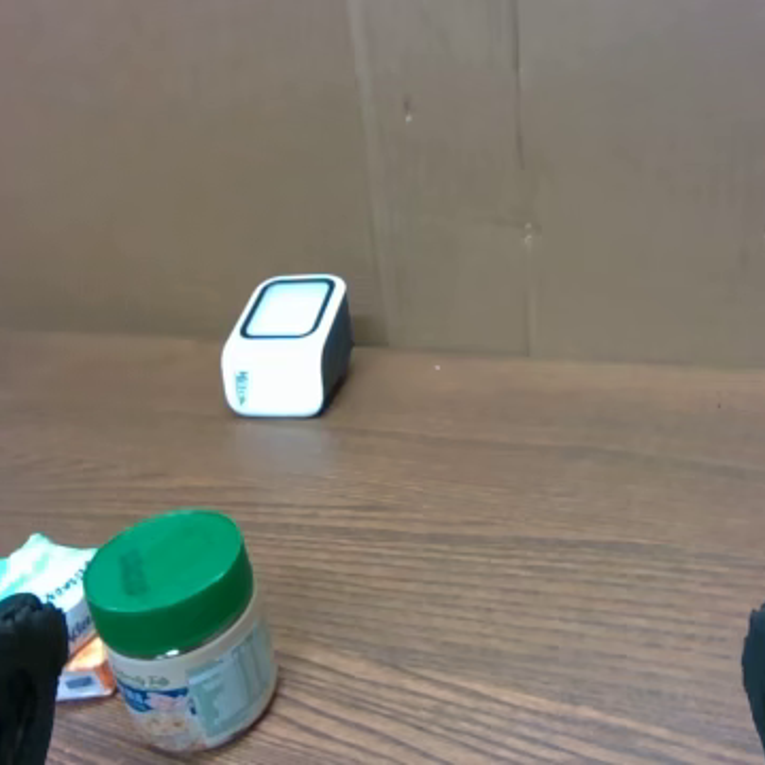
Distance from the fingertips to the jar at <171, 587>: 204 millimeters.
